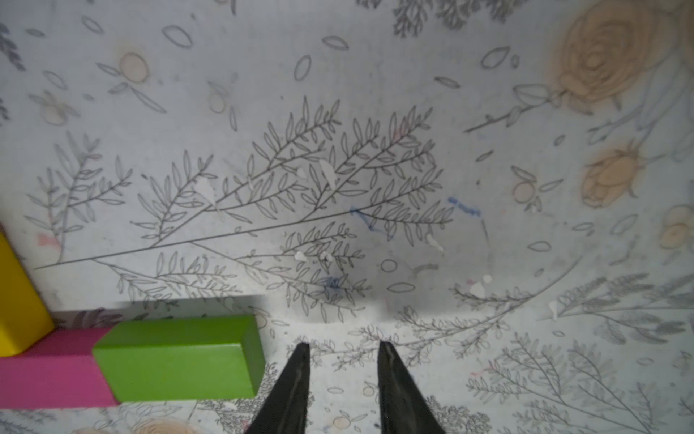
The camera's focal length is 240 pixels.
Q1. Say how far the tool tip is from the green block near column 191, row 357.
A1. Approx. 6.1 centimetres.

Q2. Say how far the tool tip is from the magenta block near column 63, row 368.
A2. Approx. 11.5 centimetres.

